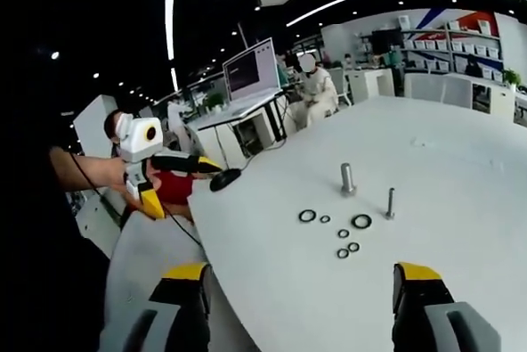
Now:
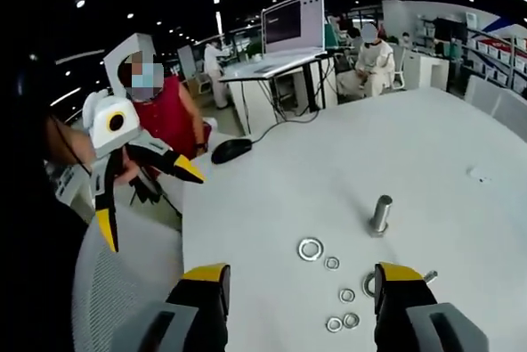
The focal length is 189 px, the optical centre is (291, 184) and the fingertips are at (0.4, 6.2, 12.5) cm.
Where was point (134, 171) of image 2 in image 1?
[156, 184]
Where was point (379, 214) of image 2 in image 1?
[345, 177]
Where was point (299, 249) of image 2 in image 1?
[299, 218]
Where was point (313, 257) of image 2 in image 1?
[310, 219]
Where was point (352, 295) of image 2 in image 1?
[347, 232]
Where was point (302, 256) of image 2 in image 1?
[302, 222]
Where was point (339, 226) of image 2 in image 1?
[323, 198]
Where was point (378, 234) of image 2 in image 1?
[351, 193]
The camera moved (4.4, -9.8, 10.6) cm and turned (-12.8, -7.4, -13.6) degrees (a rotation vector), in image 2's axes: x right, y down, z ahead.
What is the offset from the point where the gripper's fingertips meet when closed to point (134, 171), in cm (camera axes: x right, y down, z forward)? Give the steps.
Match in image 1: (156, 184)
Lens distortion: too large to triangulate
Depth by eye ≈ 21.2 cm
Right of the camera ≈ -23.5 cm
Down from the camera ≈ -2.0 cm
From the fingertips = (right, down, depth) − fingertips = (-23.5, -2.0, 21.2) − (0.4, 6.2, 12.5) = (-23.9, -8.2, 8.7) cm
Between the fingers? no
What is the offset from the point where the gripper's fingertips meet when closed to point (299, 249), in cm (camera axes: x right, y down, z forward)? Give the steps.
Match in image 1: (299, 218)
Lens distortion: small
Corrected for the turn = (299, 218) rotated by (12.8, 7.4, 13.6) degrees = (320, 180)
Disparity in y = 180 − 249 = -69 px
Pixels from centre = 180 − 184 = -4 px
Depth = (focal length × move down − pixels from centre × move ahead) / disparity = (189 × (-9.8) − (-4) × 10.6) / (-69) = (-1852.2 − (-42.4)) / (-69) = -1809.8 / (-69) = 26.2 cm
Right of the camera ≈ 1.2 cm
Down from the camera ≈ 9.3 cm
From the fingertips = (right, down, depth) − fingertips = (1.2, 9.3, 26.2) − (0.4, 6.2, 12.5) = (0.8, 3.1, 13.7) cm
Between the fingers? no
